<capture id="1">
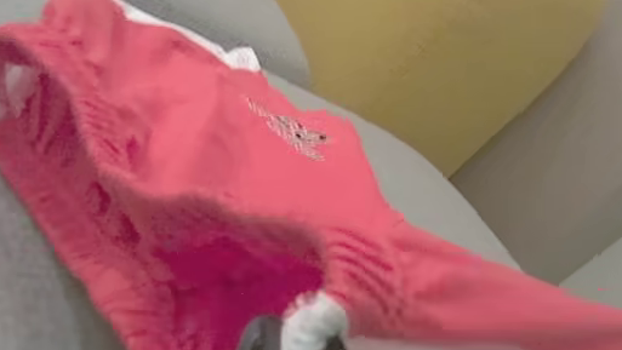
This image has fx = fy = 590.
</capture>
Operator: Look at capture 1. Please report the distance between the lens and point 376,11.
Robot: about 80.2 centimetres
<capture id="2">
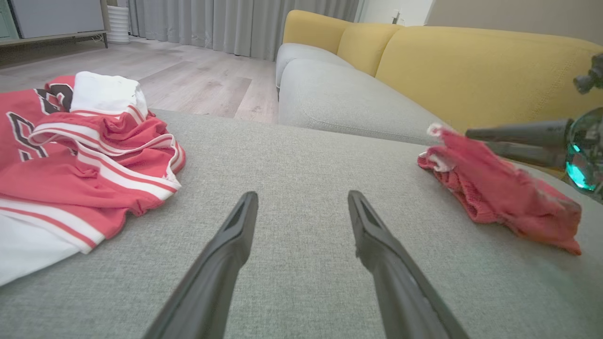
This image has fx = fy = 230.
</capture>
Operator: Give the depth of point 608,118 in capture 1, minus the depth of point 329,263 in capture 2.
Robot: 73.1 centimetres
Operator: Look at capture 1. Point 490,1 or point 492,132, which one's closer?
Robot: point 490,1
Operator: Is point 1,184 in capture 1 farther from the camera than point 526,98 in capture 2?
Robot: no
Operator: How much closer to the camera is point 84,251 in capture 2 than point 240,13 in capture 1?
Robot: 56.9 centimetres
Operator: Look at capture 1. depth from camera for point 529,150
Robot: about 96.5 centimetres
